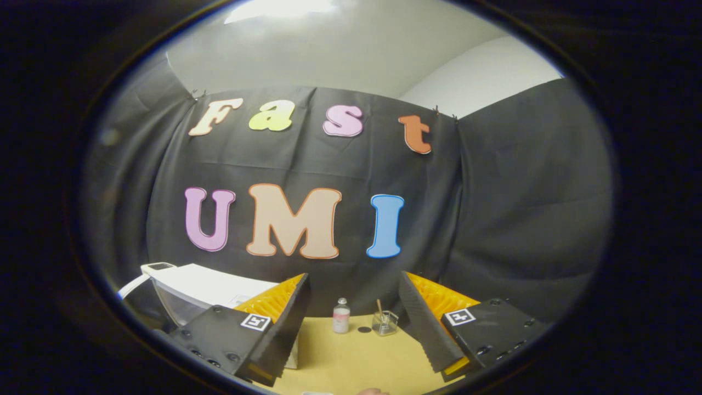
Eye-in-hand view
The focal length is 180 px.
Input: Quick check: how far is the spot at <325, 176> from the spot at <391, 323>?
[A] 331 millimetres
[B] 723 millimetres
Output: B
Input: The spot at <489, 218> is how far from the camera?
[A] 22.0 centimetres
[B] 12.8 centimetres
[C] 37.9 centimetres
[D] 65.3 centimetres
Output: D
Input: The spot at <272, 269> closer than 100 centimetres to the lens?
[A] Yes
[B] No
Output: A
